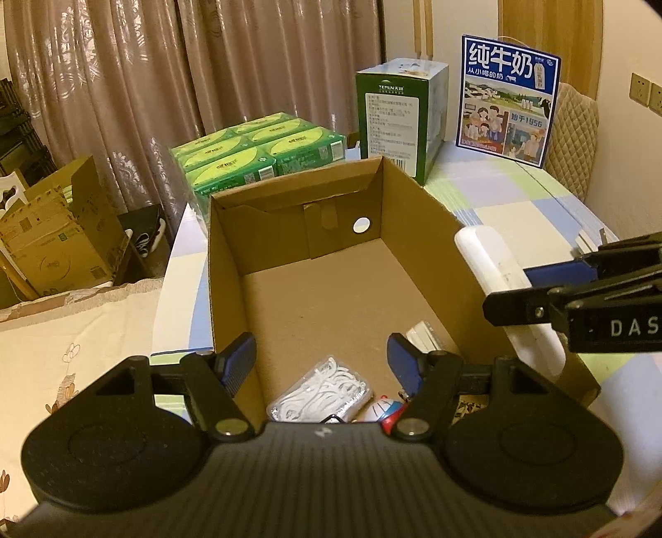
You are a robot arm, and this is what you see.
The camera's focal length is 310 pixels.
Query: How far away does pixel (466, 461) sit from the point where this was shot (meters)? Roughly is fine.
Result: 0.05 m
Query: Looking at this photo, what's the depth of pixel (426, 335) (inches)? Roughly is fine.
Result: 11 in
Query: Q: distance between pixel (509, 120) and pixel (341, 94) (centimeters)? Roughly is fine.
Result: 96 cm
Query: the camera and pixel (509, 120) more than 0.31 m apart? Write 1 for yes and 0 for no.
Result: 1
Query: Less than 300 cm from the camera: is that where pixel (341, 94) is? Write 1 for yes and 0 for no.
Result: 1
